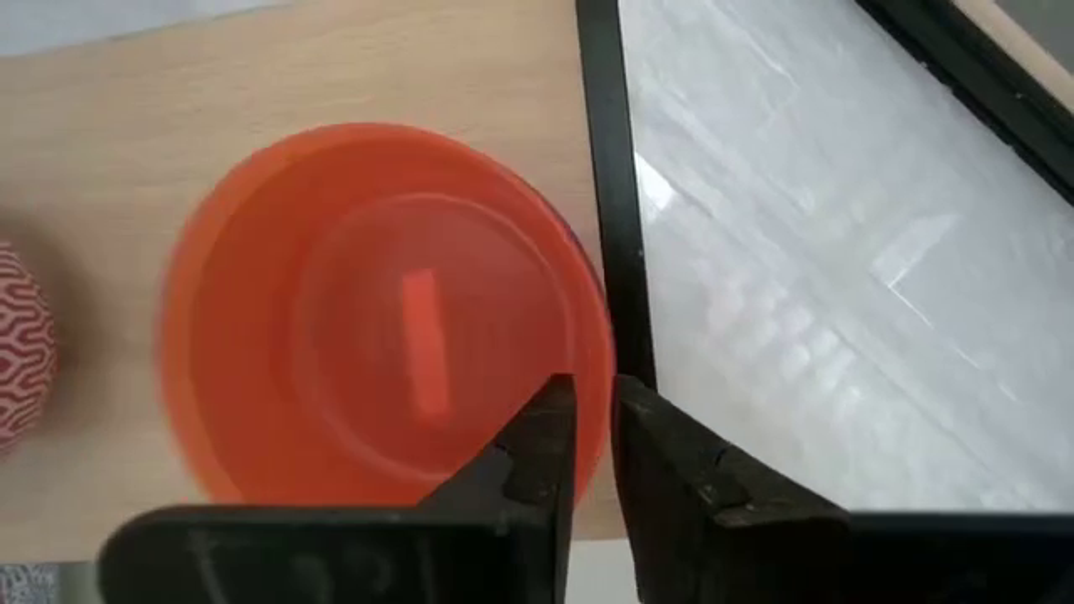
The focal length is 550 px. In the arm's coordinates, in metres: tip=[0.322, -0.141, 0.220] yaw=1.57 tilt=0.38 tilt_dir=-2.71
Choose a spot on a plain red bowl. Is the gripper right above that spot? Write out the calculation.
Plain red bowl: pixel (386, 301)
Where the gripper would land: (620, 330)
Offset right in the image: about -0.069 m
Offset up in the image: about 0.018 m
Image right, in the arm's axes = (cos(yaw), sin(yaw)) = (cos(1.57), sin(1.57)) = (0.001, 1.000)
Image up, in the arm's axes = (-sin(yaw), cos(yaw)) = (-1.000, 0.001)
Move = offset right * image right + offset up * image up = -0.069 * (0.001, 1.000) + 0.018 * (-1.000, 0.001) = (-0.018, -0.069) m
Target = tip + move = (0.322, -0.141) + (-0.018, -0.069) = (0.304, -0.210) m
Distance to move = sqrt((-0.018)^2 + (-0.069)^2) = 0.071 m
Lined up (within 0.02 m)? 0.071 >= 0.02, so no
